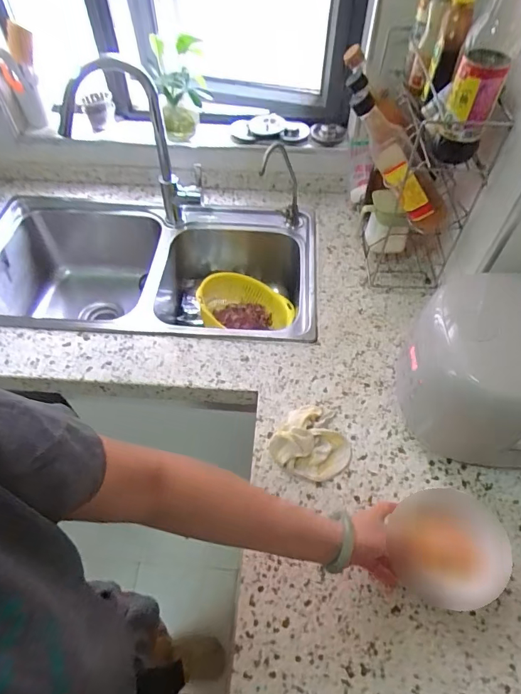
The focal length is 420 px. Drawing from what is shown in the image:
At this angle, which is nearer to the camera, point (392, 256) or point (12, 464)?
point (12, 464)

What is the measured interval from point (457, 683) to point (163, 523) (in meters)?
0.405

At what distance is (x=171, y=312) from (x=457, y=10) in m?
0.777

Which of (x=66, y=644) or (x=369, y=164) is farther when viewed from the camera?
(x=369, y=164)

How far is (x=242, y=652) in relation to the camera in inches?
20.50

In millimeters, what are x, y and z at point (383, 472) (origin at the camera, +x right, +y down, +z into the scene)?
(190, 193, 654)

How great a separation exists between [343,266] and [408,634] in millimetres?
656

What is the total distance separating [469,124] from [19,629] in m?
0.708

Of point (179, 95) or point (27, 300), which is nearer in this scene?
point (179, 95)

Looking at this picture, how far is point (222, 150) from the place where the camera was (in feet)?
3.283

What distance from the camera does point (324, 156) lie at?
3.276 ft

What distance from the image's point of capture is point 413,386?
636 mm

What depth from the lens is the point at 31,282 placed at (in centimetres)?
108.4

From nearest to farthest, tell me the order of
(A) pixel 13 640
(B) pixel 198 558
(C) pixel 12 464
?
(A) pixel 13 640 → (C) pixel 12 464 → (B) pixel 198 558

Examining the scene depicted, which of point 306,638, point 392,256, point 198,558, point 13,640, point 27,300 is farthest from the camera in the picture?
point 198,558

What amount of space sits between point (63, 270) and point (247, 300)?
20.49 inches

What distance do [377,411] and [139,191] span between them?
2.561 feet

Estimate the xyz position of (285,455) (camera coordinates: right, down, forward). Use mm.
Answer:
(39, 165, 644)

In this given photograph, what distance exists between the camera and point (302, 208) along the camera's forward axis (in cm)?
100.9

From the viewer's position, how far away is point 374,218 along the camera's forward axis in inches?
32.67

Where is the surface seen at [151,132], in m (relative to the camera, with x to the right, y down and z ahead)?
(-0.266, -0.525, 1.037)

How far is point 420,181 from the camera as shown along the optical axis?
0.669 meters

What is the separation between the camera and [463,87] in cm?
54.3
